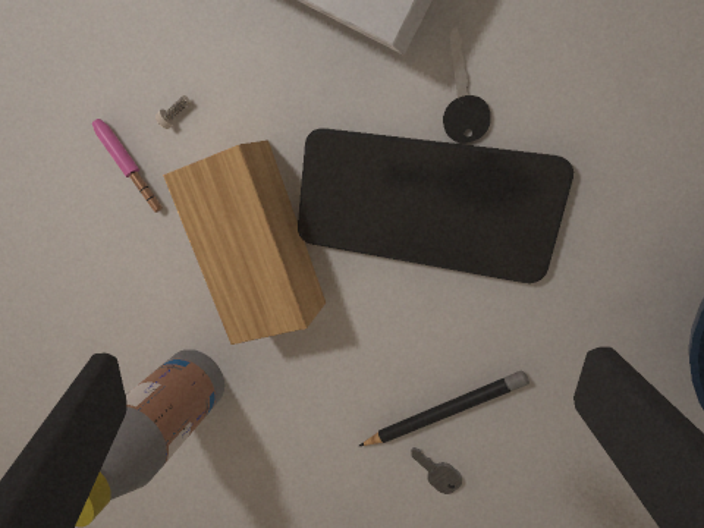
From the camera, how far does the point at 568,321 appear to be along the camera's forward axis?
283mm

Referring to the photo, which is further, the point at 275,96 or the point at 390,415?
the point at 390,415

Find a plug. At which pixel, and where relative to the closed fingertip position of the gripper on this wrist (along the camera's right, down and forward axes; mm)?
[125,162], offset (-148, -92, 196)

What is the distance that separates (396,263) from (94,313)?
23.7 cm

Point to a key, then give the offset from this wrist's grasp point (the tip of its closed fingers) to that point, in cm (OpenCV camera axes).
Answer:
[465,104], offset (5.8, -10.8, 15.0)

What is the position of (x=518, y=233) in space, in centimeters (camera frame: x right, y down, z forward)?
(8.7, -1.6, 26.7)

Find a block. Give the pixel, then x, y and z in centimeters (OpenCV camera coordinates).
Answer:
[247, 242], at (-5.9, -1.2, 26.6)

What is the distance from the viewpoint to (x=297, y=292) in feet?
0.897

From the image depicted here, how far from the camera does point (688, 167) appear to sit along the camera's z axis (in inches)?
9.83

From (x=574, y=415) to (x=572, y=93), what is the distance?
0.181 metres

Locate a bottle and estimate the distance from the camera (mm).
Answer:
(156,426), 276 mm

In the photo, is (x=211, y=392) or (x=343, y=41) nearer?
(x=343, y=41)

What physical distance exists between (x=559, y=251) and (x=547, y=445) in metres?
0.122

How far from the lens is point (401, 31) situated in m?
0.221

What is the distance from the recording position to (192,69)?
28.7 centimetres

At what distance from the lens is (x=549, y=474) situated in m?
0.313

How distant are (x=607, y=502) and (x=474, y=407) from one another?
0.313 feet

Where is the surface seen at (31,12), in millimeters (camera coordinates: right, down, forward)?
(-209, -164, 299)

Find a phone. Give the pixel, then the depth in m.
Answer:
(434, 203), 0.272 m

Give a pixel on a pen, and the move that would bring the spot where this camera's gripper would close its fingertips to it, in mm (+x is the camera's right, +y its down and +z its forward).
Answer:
(451, 408), offset (60, 63, 197)

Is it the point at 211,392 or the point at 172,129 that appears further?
the point at 211,392

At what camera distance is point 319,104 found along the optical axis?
0.911ft

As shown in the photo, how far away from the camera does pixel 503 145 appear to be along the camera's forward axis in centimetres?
26.4
